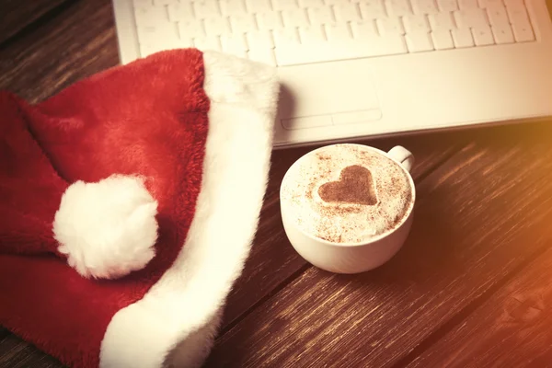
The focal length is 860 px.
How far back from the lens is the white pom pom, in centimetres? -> 57.0
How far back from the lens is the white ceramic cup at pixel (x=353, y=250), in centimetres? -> 57.6
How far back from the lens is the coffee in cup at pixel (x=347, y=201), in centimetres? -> 58.5
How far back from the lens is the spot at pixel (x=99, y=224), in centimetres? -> 57.2
